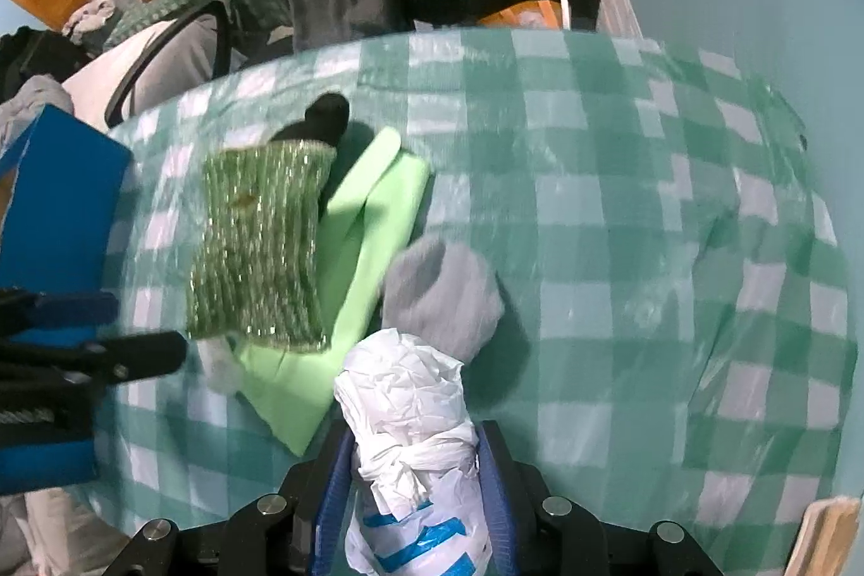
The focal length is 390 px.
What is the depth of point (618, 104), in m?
0.180
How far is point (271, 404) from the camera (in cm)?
20.4
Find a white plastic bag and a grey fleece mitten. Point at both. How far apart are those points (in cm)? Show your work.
White plastic bag: at (417, 534), depth: about 9.4 cm
Grey fleece mitten: at (441, 294), depth: about 15.1 cm
Gap across the image: about 6.9 cm
Depth gap = 15.1 - 9.4 = 5.7 cm
Straight-line distance = sqrt(gap across the image^2 + depth gap^2) = sqrt(6.9^2 + 5.7^2) = 8.9 cm
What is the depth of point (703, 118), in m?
0.165
